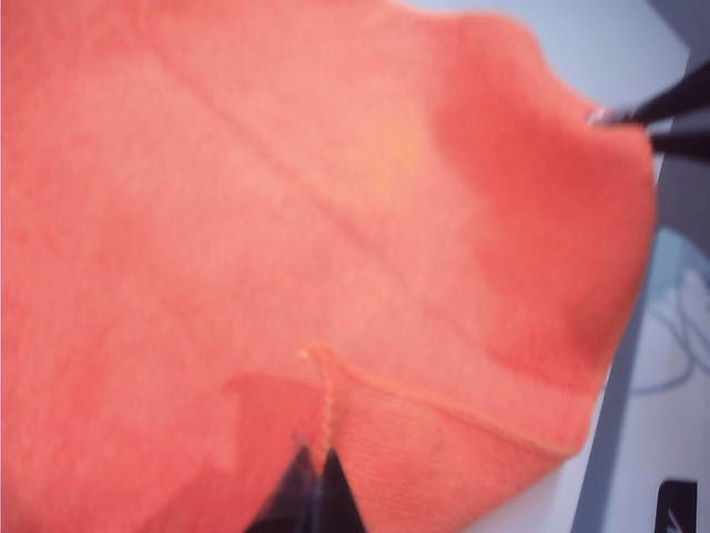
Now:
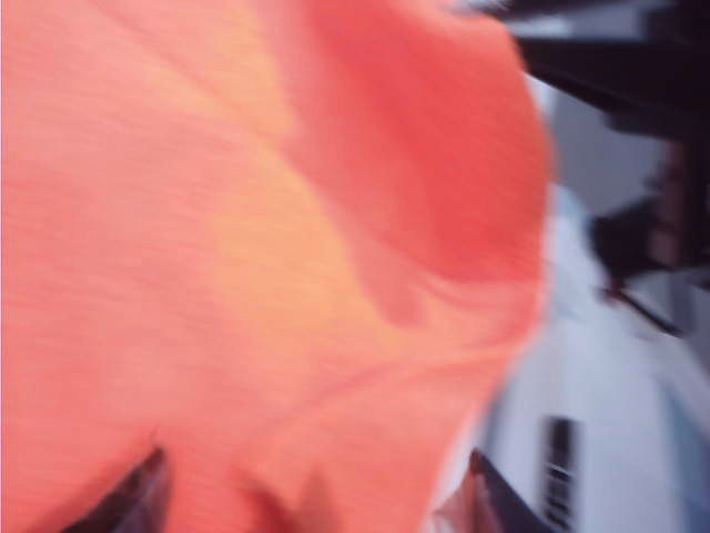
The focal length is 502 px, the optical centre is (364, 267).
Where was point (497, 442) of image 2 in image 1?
[612, 501]
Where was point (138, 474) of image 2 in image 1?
on the gripper
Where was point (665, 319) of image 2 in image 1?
out of view
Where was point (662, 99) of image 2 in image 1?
out of view
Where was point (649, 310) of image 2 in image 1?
out of view
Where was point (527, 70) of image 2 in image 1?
moved
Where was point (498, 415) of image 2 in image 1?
[612, 475]
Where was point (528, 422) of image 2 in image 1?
[647, 483]
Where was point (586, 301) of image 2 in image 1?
out of view
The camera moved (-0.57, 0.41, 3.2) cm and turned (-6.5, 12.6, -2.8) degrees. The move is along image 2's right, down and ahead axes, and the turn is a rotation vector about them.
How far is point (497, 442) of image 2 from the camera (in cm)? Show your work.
Same point in image 1: (612, 501)
Lens distortion: small
Corrected for the turn = (612, 501) rotated by (6.5, -12.6, 2.8) degrees = (470, 428)
Disparity in x = 470 - 497 = -27 px
Pixels from centre = 470 - 364 = 106 px
Depth = (focal length * move right - pixels from centre * move ahead) / disparity = (502 * (-0.57) - 106 * 3.2) / (-27) = (-286.14 - 339.2) / (-27) = -625.34 / (-27) = 23.2 cm
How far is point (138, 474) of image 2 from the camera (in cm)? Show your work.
Same point in image 1: it moves with the camera, so can't triangulate
Depth by eye ≈ 8.6 cm
